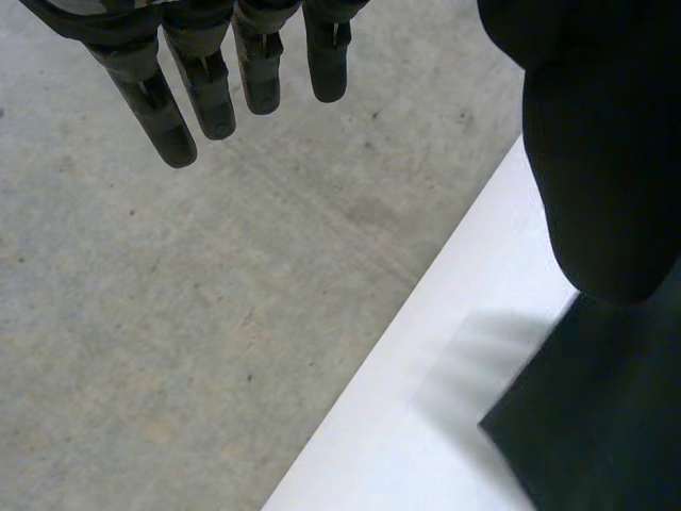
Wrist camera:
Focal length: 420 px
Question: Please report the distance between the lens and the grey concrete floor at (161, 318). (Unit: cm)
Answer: 46.6 cm

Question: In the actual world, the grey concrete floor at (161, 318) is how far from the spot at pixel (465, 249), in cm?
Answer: 34.7 cm

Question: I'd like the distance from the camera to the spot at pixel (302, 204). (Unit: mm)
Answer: 501 mm

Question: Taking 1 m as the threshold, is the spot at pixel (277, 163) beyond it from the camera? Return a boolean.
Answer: false

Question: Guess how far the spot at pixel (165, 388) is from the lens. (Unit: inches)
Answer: 18.3 in

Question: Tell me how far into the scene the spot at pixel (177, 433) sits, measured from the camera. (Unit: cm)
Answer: 46.4 cm

